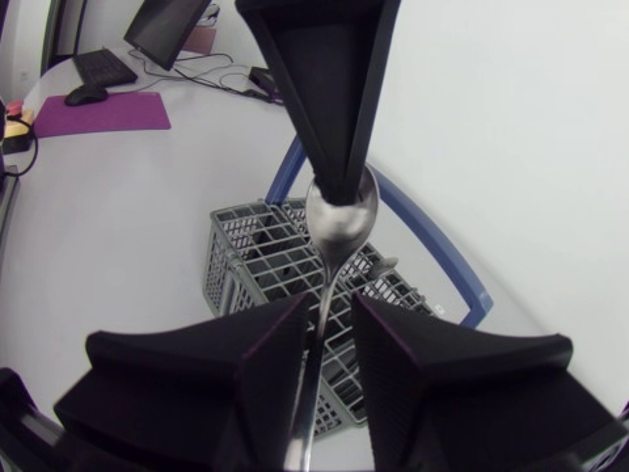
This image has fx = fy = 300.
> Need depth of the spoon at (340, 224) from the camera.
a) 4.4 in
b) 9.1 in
a)
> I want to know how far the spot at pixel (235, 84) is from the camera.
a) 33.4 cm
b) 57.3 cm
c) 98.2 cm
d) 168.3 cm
c)
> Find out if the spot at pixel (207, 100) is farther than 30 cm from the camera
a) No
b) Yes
b)
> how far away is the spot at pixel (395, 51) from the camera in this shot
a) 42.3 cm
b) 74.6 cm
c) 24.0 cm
b)
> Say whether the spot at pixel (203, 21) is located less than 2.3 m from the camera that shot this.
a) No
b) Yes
b)
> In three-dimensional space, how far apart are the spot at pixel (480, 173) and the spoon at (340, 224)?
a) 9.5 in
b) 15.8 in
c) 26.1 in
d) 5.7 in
c)
